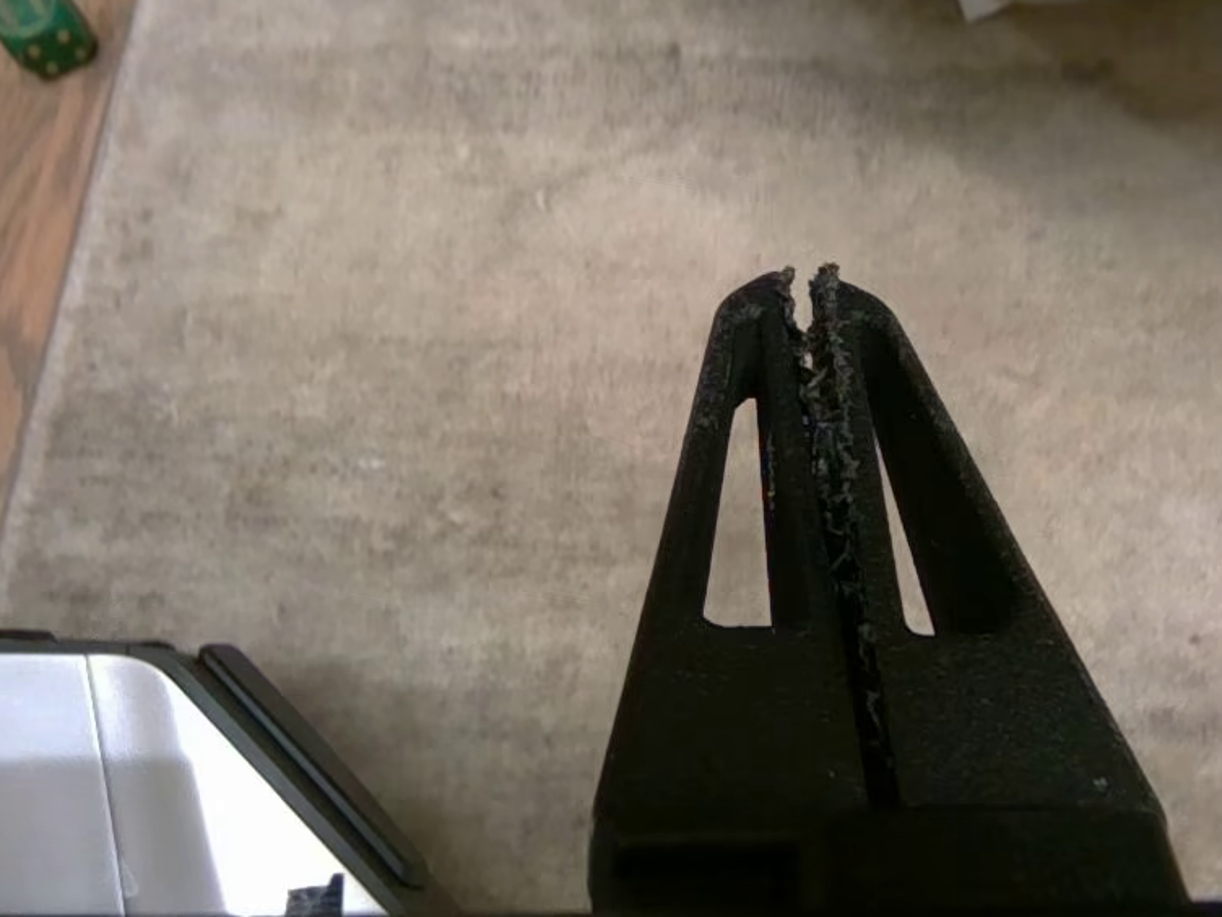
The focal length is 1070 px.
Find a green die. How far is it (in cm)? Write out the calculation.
Location: (39, 26)
Edges: (9, 54), (75, 2)
Apparent span = sqrt((75 - 9)**2 + (54 - 2)**2) = 84 px
Real span ~ 5.7 cm
Distance = focal length * real span / apparent span = 1070 * 5.7 / 84 = 72.6 cm
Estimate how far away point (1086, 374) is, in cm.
69.1
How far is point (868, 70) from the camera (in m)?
0.76
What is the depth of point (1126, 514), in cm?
66.1
